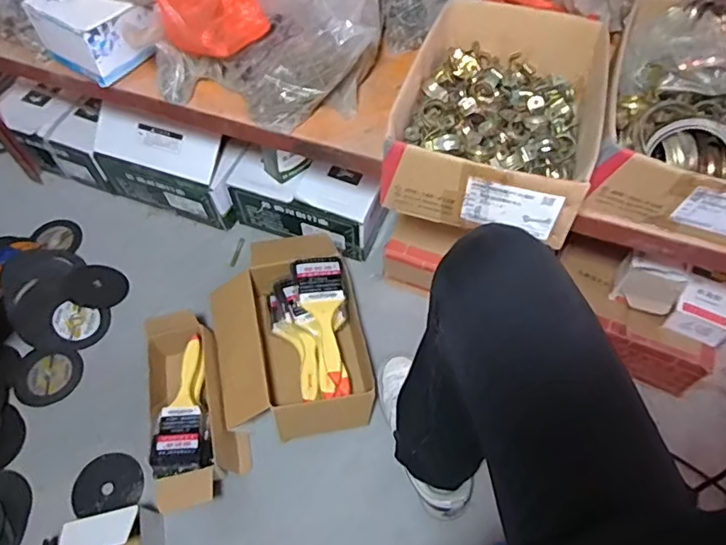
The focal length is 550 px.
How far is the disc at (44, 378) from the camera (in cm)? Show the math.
Edges: (14, 379), (81, 379)
Actual span ≈ 10.8 cm
Span in pixels = 81 - 14 = 67 px
Distance = focal length * actual span / span in pixels = 550 * 10.8 / 67 = 88.7 cm
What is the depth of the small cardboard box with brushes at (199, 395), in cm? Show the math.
Edges: (178, 311), (205, 503)
Actual span ≈ 28.0 cm
Span in pixels = sqrt((205 - 178)^2 + (503 - 311)^2) = 194 px
Distance = focal length * actual span / span in pixels = 550 * 28.0 / 194 = 79.4 cm
